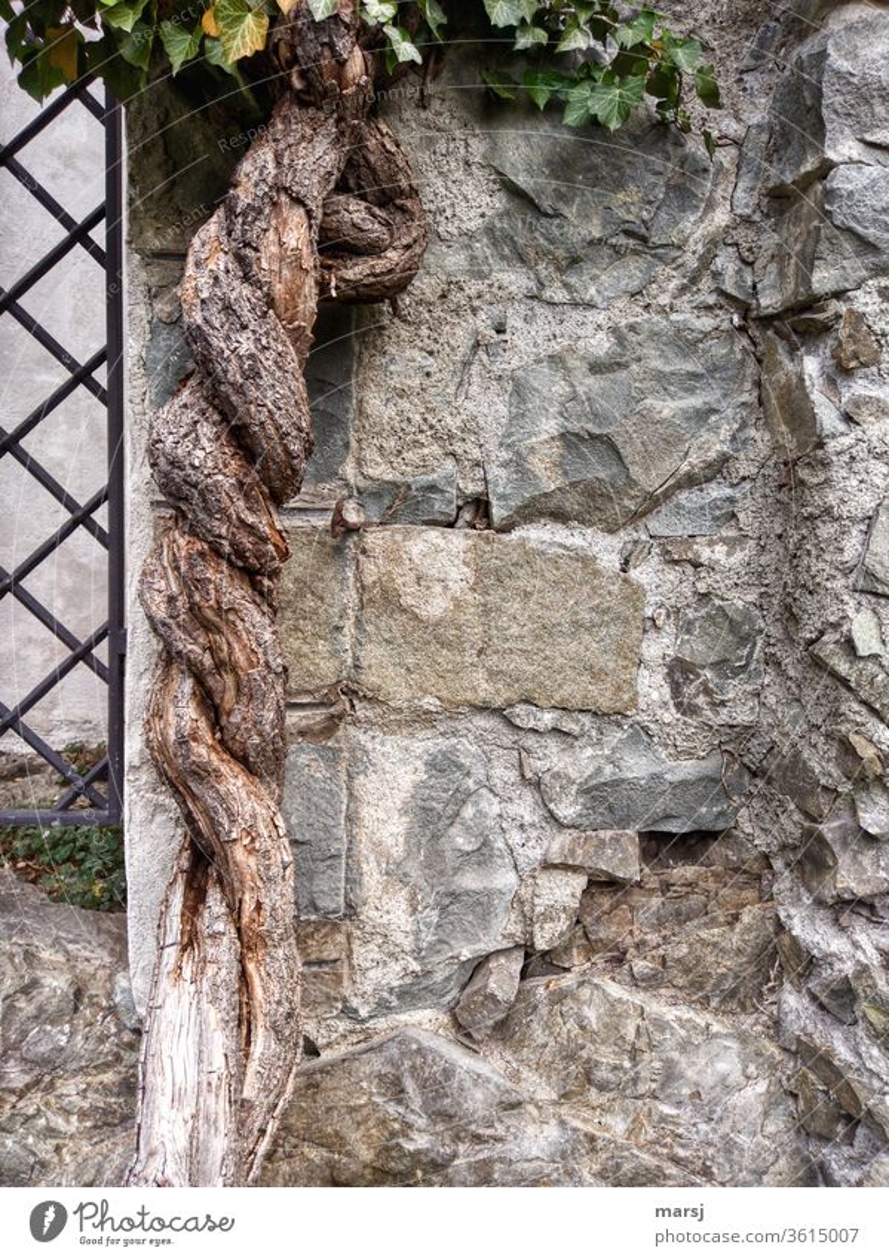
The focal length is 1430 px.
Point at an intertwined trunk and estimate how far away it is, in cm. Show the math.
Location: (227, 597)
Edges: (183, 1185), (307, 18)
Apparent size = sqrt((307 - 183)^2 + (1185 - 18)^2) = 1174 px
Real size: about 123.7 cm
Distance from the camera = focal length * real size / apparent size = 1430 * 123.7 / 1174 = 150.7 cm
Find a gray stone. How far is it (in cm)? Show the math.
Location: (420, 1124)
Edges: (287, 1112), (640, 1159)
Apparent size = sqrt((640 - 287)^2 + (1159 - 1112)^2) = 356 px
Real size: about 42.4 cm
Distance from the camera = focal length * real size / apparent size = 1430 * 42.4 / 356 = 170.3 cm
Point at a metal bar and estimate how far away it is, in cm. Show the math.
Location: (117, 440)
Edges: (106, 89), (117, 819)
Apparent size = sqrt((117 - 106)^2 + (819 - 89)^2) = 730 px
Real size: about 93.1 cm
Distance from the camera = focal length * real size / apparent size = 1430 * 93.1 / 730 = 182.4 cm
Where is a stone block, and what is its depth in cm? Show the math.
Location: (494, 624)
Edges: (361, 603), (640, 641)
Apparent size = sqrt((640 - 361)^2 + (641 - 603)^2) = 282 px
Real size: about 34.1 cm
Distance from the camera = focal length * real size / apparent size = 1430 * 34.1 / 282 = 172.9 cm
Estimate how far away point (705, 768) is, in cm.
178.1
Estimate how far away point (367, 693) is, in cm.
171.5
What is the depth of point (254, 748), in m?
1.521
